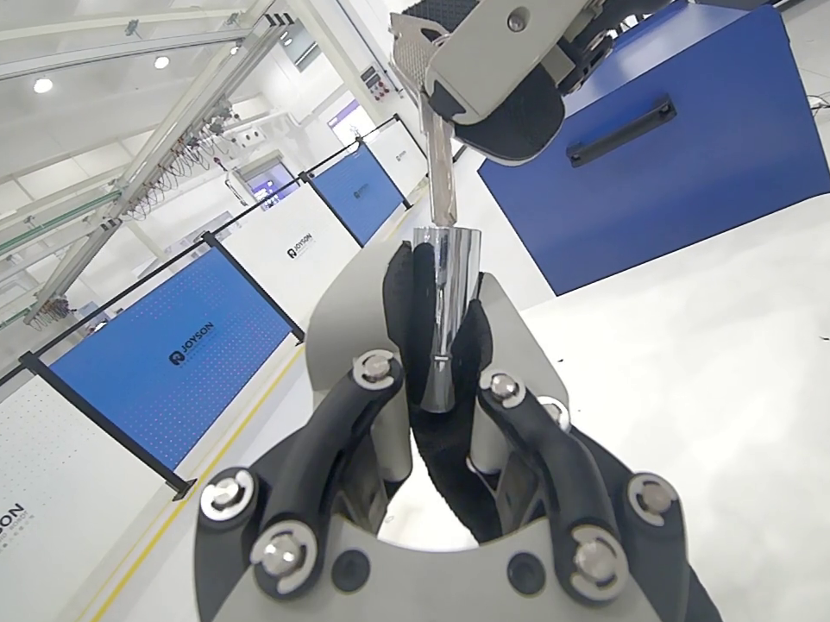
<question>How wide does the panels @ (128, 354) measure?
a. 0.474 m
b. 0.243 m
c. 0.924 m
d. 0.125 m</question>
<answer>c</answer>
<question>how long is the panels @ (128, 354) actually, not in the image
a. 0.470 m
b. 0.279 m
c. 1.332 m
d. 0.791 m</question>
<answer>c</answer>
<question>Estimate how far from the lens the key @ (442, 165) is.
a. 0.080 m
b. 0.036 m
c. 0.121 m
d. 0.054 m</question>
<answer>c</answer>
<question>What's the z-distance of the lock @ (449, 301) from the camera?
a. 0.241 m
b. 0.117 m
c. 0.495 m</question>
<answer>b</answer>
